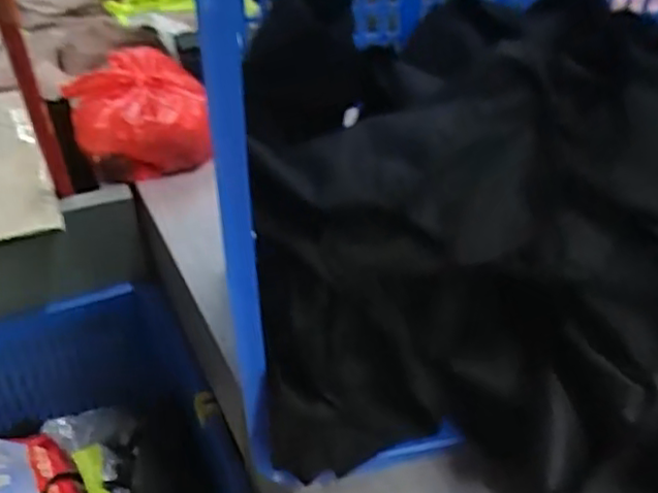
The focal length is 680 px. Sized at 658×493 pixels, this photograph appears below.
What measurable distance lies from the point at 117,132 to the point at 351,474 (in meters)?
0.572

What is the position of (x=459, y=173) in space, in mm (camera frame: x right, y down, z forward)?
(82, -46, 425)

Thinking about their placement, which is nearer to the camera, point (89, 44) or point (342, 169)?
point (342, 169)

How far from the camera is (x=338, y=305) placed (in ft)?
1.471

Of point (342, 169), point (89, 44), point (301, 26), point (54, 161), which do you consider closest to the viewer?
point (342, 169)

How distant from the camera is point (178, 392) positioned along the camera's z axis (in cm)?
97.6

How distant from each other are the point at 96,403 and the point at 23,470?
13.3cm

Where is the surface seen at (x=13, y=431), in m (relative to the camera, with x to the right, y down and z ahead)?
(-0.430, 0.253, 0.924)

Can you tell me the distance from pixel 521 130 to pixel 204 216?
46.8cm

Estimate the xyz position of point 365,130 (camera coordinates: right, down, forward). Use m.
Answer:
(0.023, -0.075, 0.435)

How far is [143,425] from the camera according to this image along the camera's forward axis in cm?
99.1

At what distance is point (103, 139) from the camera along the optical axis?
0.896 meters

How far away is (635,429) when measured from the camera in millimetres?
410

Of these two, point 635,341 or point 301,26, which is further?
point 301,26

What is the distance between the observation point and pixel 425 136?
42.6cm

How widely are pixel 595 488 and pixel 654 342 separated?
9.7 cm

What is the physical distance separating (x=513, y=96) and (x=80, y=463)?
2.496 feet

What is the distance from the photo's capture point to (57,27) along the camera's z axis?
1.224m

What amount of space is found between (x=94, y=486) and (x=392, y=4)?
710 mm

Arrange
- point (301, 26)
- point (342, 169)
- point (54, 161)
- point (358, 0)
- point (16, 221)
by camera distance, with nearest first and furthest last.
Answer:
point (342, 169) → point (301, 26) → point (358, 0) → point (16, 221) → point (54, 161)

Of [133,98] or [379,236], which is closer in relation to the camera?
[379,236]

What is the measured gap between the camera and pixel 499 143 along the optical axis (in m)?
0.432

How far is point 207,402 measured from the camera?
0.758 m
